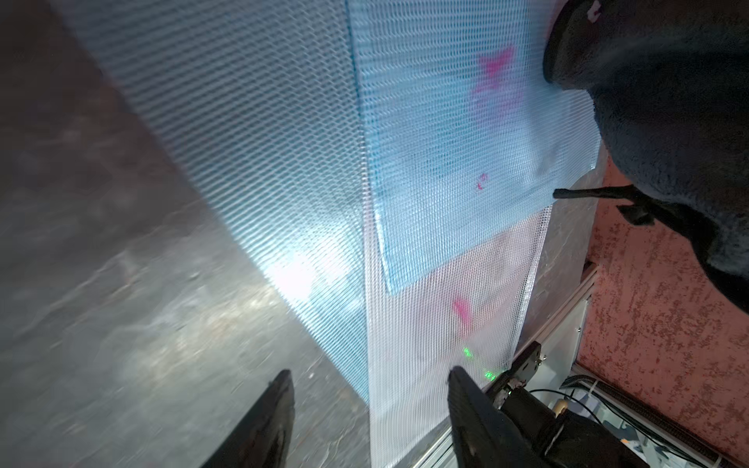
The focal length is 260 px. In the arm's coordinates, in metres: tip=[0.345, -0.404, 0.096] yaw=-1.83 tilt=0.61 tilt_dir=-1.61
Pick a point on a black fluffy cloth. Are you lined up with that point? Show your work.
Black fluffy cloth: pixel (656, 57)
Going straight down, the gripper lands at: (298, 283)
Offset right in the picture ≈ 0.220 m
Offset up in the picture ≈ 0.122 m
Picture right, in the arm's axes = (cos(yaw), sin(yaw)) = (cos(-1.83), sin(-1.83)) = (-0.256, -0.967)
Picture up, in the arm's axes = (-sin(yaw), cos(yaw)) = (0.967, -0.256)
Move = offset right * picture right + offset up * picture up = 0.220 * (-0.256, -0.967) + 0.122 * (0.967, -0.256) = (0.062, -0.244) m
Goal = tip + move = (0.345, -0.404) + (0.062, -0.244) = (0.407, -0.648) m
Distance to move = sqrt(0.062^2 + (-0.244)^2) = 0.252 m
Lined up (within 0.02 m)? 0.252 >= 0.02, so no
